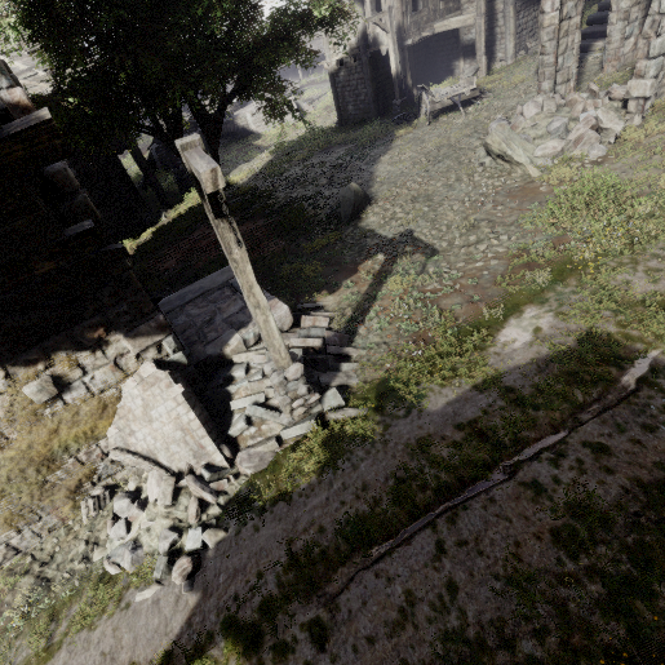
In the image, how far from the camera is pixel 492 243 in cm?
961

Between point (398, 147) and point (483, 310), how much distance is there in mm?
11592

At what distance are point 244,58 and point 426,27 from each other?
12.8 metres

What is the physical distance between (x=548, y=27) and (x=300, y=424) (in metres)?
13.7

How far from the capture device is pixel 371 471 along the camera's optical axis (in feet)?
20.1

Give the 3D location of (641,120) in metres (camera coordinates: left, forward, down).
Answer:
(-7.88, 11.26, -5.40)

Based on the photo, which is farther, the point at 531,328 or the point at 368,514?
the point at 531,328

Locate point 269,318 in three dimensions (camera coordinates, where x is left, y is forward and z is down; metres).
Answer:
(0.97, 6.24, -0.21)

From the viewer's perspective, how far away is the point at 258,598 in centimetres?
522

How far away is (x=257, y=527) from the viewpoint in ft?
19.5

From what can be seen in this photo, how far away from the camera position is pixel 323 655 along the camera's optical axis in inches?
179

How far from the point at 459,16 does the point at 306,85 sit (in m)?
33.0

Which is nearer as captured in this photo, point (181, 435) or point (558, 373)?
point (558, 373)

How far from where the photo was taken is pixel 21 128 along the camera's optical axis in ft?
12.0

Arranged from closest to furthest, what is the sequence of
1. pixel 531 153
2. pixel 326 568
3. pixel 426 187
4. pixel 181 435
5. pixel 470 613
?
pixel 470 613 < pixel 326 568 < pixel 181 435 < pixel 531 153 < pixel 426 187

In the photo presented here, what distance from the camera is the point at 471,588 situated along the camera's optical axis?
4.61 meters

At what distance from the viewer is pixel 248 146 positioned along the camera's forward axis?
30.2m

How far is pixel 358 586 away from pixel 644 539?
10.6 ft

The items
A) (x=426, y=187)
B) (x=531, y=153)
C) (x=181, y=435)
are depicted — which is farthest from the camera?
(x=426, y=187)

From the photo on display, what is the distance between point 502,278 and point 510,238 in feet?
4.75

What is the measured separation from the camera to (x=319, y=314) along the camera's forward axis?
31.2 ft

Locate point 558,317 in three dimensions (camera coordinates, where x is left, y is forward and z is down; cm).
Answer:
(-382, 723, -25)

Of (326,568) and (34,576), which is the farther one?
(34,576)
